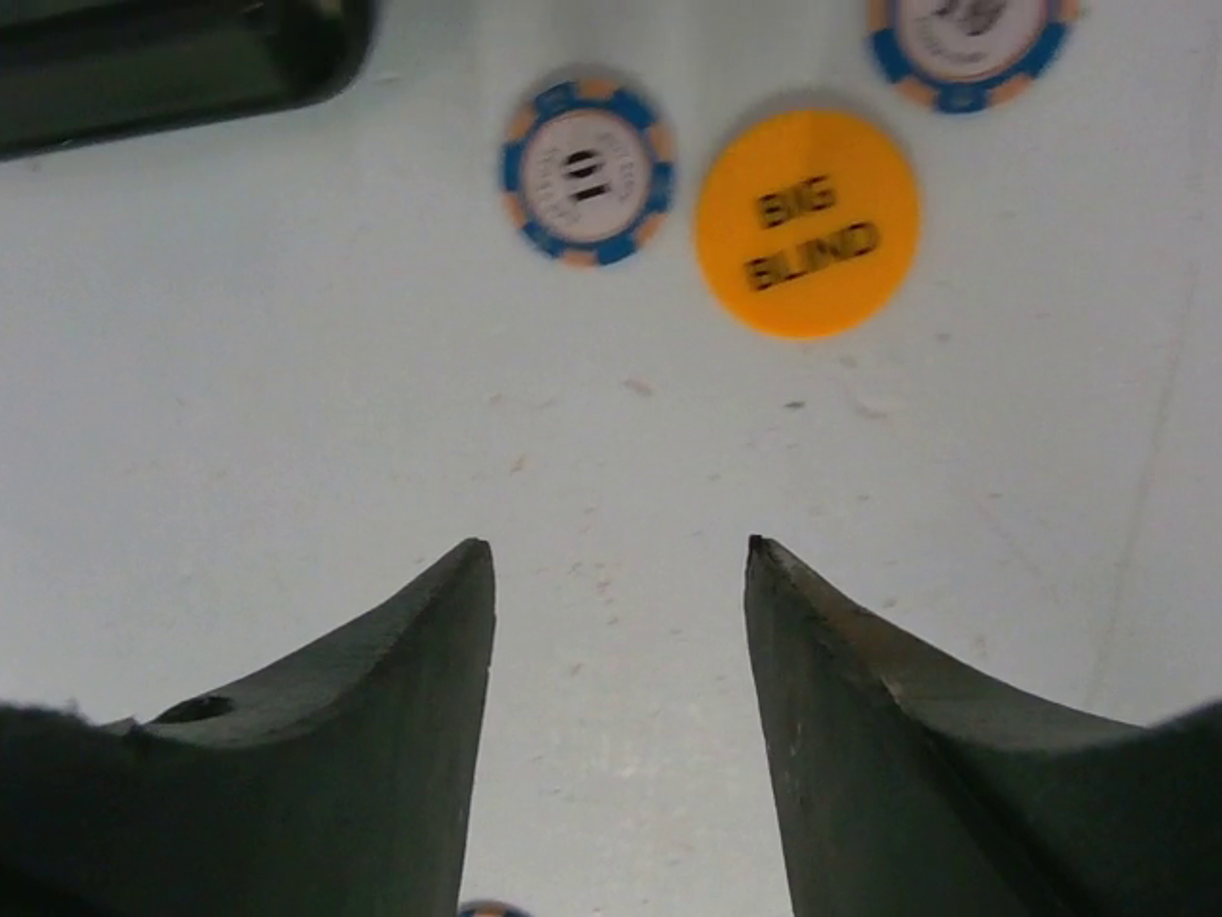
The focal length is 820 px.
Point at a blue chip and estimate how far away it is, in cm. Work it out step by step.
Position in the image: (589, 170)
Endpoints: (587, 79), (587, 264)
Apparent span = 264 - 79 = 185 px
True span ≈ 3.9 cm
Depth = focal length × true span / apparent span = 820 × 3.9 / 185 = 17.3 cm
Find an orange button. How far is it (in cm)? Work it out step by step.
Position in the image: (808, 201)
Endpoints: (807, 111), (807, 337)
Apparent span = 337 - 111 = 226 px
True span ≈ 4.8 cm
Depth = focal length × true span / apparent span = 820 × 4.8 / 226 = 17.4 cm
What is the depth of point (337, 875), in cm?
6.8
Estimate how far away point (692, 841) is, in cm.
24.6
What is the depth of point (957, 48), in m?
0.164
